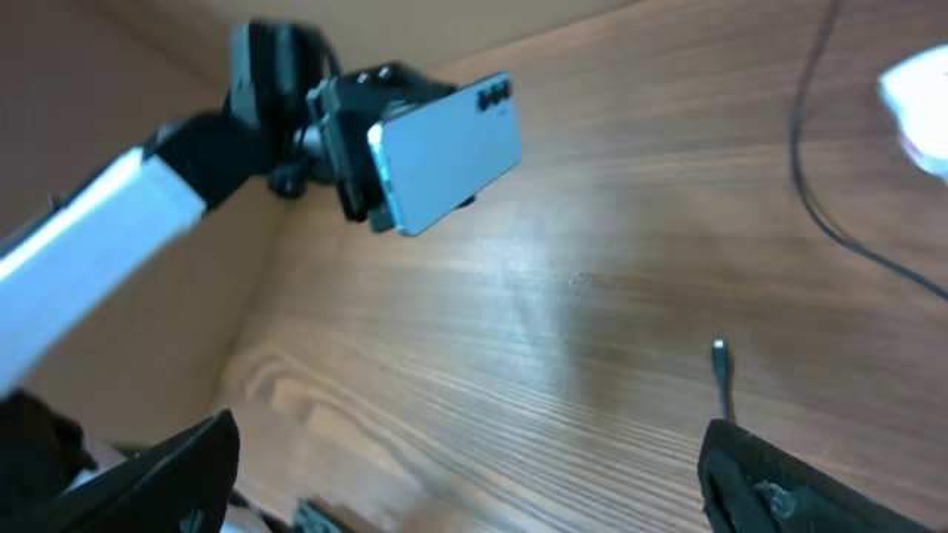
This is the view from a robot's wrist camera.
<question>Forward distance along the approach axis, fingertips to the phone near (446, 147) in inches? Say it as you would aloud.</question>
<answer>Nine inches.</answer>
